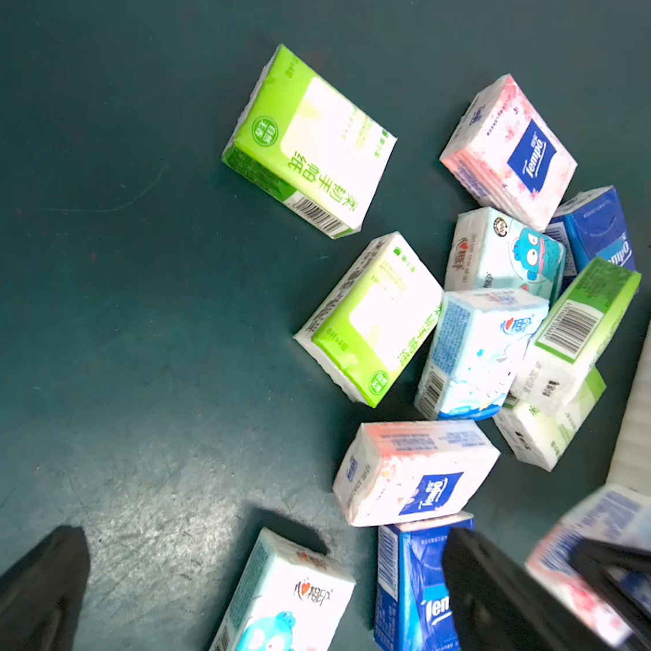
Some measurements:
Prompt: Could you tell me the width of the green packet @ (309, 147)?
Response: Around 7.2 cm

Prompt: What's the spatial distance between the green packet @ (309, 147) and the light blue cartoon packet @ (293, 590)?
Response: Around 19.9 cm

